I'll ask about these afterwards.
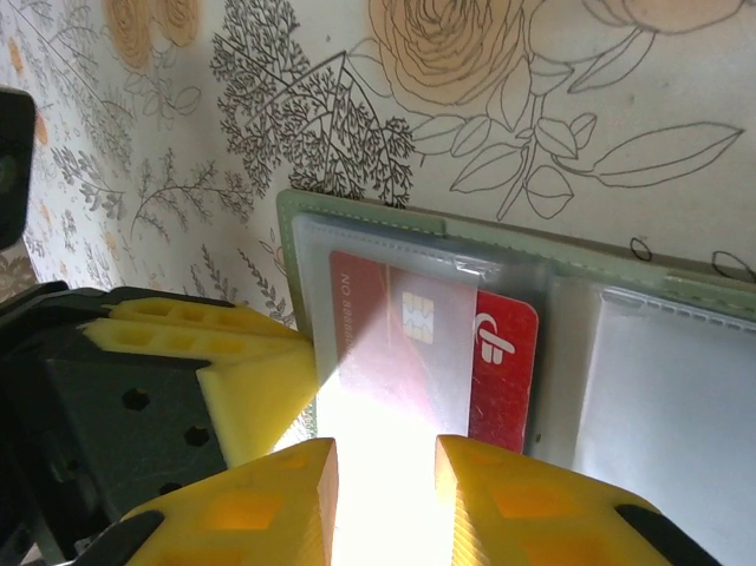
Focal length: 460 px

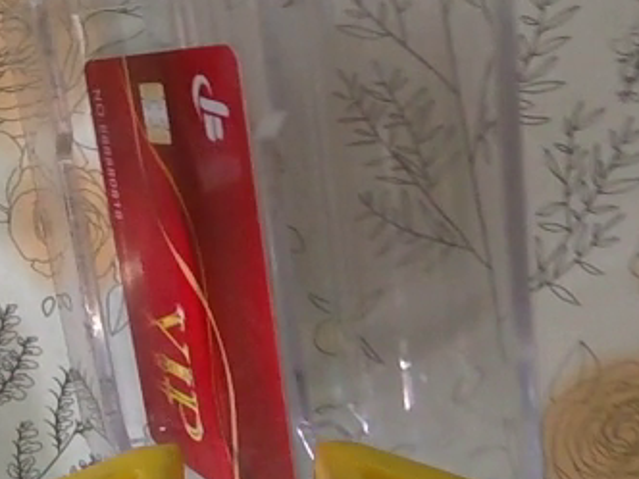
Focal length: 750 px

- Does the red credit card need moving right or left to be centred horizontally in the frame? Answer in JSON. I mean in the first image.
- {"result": "left"}
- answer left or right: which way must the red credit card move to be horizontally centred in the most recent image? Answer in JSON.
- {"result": "right"}
